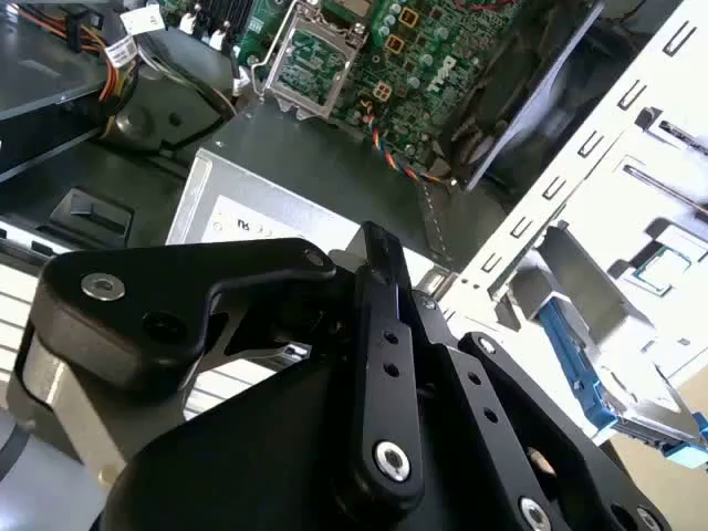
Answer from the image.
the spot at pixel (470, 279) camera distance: 0.217 meters.
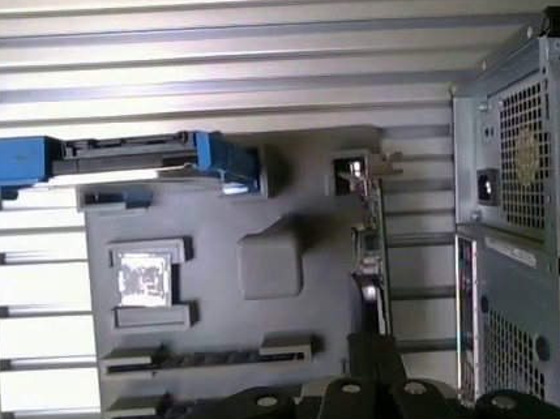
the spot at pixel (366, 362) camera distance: 0.141 meters.
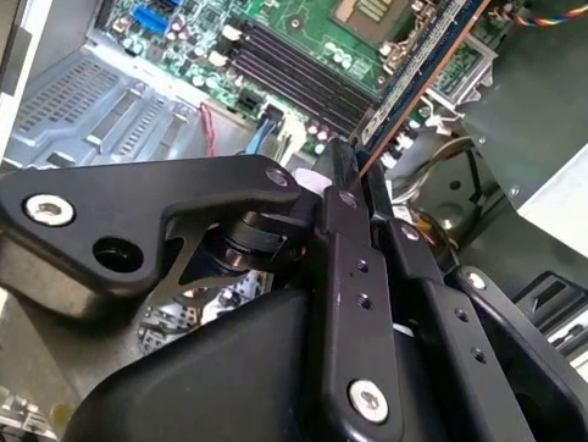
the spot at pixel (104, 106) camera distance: 0.309 meters.
